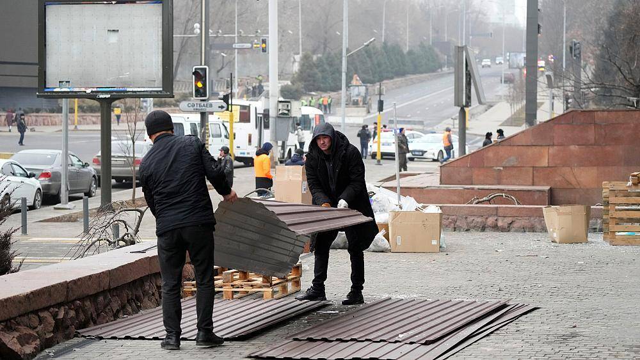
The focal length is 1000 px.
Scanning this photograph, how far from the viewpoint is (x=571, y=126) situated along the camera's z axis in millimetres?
18875

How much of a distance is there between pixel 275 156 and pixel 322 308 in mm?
24438

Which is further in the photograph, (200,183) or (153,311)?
(153,311)

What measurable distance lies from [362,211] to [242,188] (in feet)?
67.6

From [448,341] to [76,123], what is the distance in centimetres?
6026

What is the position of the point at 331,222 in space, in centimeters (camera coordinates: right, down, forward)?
(9, 36, 841)

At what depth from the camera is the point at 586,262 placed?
13.3 metres

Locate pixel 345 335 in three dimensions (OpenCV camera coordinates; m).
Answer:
(0.19, 1.19, 7.64)

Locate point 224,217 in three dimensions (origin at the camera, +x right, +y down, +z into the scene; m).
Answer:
(-0.78, 0.30, 8.20)

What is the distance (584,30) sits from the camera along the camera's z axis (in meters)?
75.6

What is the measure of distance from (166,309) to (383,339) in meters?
1.63

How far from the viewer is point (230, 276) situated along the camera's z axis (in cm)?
976

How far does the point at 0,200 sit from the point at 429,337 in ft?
15.5

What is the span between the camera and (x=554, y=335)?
7.75m

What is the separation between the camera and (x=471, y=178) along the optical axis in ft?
65.1

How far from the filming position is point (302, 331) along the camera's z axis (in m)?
7.91

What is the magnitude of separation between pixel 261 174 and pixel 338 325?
1574 centimetres

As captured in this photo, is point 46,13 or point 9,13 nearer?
point 46,13

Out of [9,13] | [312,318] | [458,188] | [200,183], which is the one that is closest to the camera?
[200,183]

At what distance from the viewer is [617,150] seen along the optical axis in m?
18.8

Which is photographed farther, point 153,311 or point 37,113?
point 37,113

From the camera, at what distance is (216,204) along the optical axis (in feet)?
82.9

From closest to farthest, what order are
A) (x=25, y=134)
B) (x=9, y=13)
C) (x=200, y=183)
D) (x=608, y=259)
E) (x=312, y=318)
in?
(x=200, y=183)
(x=312, y=318)
(x=608, y=259)
(x=9, y=13)
(x=25, y=134)
